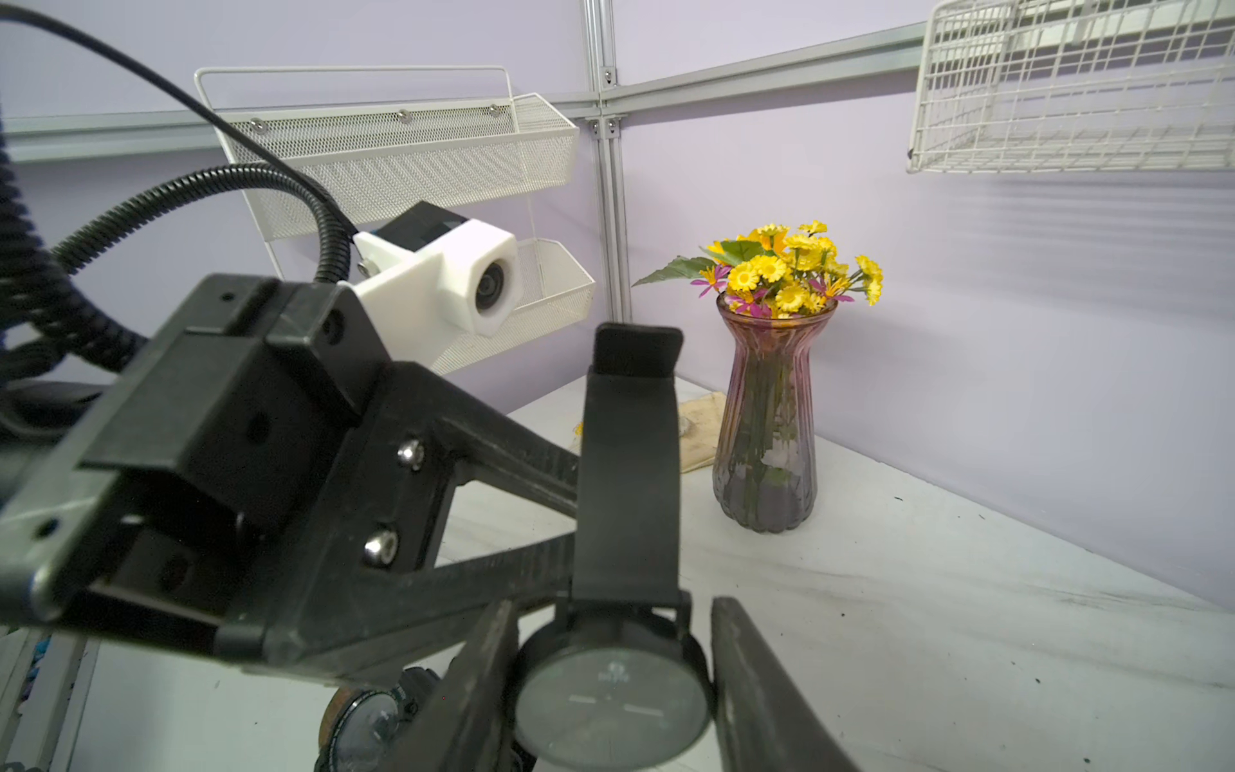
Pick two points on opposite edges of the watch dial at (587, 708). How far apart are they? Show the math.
Physical span ≈ 3.6 cm
Opposite edges: (515, 708), (707, 708)
Span in pixels = 707 - 515 = 192 px
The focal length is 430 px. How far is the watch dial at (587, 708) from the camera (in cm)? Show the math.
Depth = focal length * physical span / span in pixels = 430 * 3.6 / 192 = 8.1 cm
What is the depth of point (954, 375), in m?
0.44
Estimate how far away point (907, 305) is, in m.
0.45
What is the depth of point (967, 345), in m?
0.42
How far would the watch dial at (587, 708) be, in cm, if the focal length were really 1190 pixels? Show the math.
Depth = focal length * physical span / span in pixels = 1190 * 3.6 / 192 = 22.3 cm
